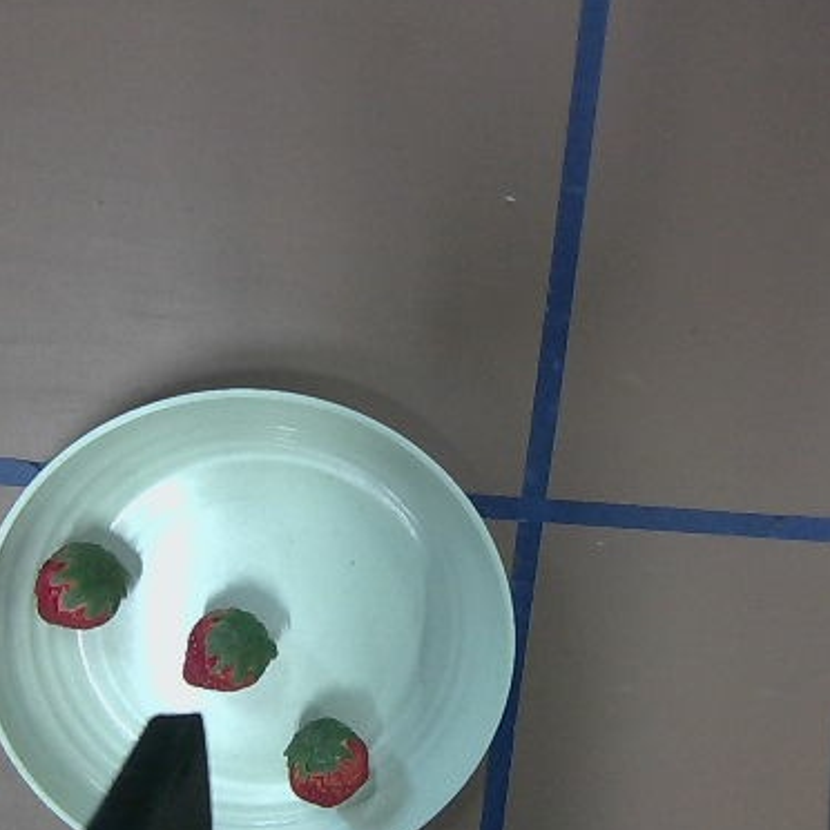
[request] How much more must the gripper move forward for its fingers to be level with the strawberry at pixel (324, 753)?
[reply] 8.6 inches
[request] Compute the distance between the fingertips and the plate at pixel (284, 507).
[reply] 9.5 inches
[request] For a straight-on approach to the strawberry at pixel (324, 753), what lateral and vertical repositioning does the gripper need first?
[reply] left 2.4 inches; down 4.4 inches
